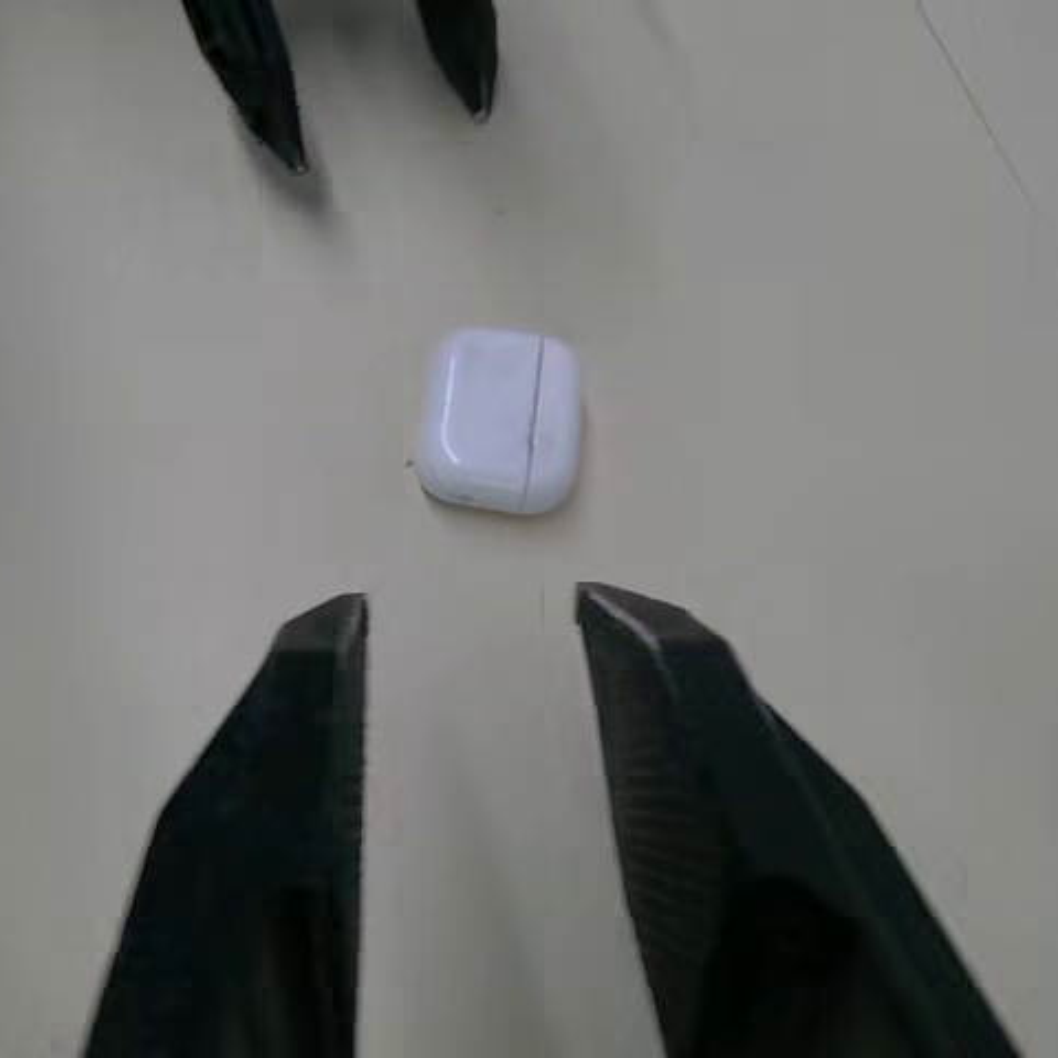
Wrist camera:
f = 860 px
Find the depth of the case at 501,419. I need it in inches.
I'd say 9.2 inches.

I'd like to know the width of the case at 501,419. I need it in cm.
About 4.4 centimeters, judging by the image.

